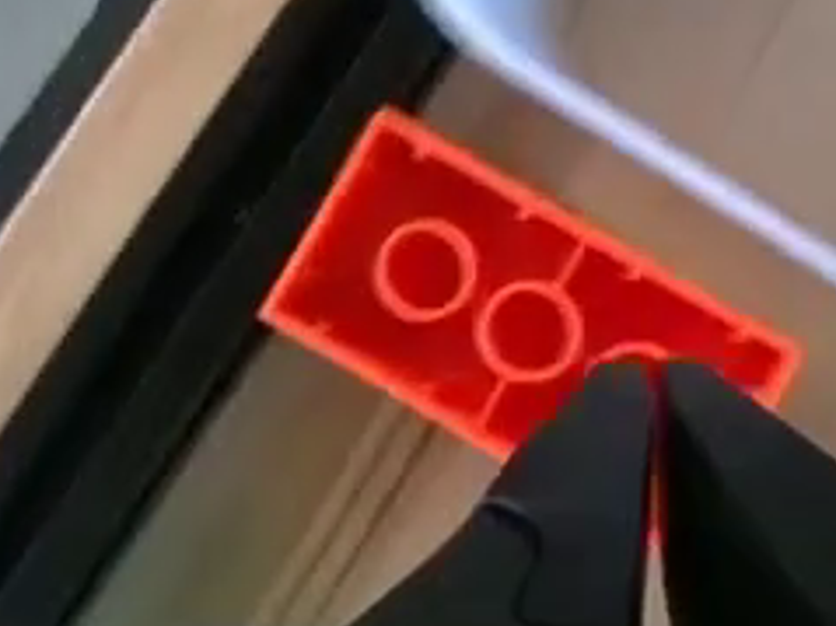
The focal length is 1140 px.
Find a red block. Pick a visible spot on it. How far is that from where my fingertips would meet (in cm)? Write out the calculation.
Where the fingertips would meet: pixel (668, 419), depth ≈ 11.0 cm
Red block: pixel (512, 309), depth ≈ 14.3 cm
Ahead = object depth − fingertip depth = 14.3 − 11.0 = 3.3 cm
Right of the fingertips ≈ -1.7 cm
Down from the fingertips ≈ -0.8 cm
Straight-line distance = √(ahead² + right² + down²) = √(3.3² + (-1.7)² + (-0.8)²) = 3.8 cm
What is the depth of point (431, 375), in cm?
14.3
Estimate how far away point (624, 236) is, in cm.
16.4
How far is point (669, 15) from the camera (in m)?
0.164
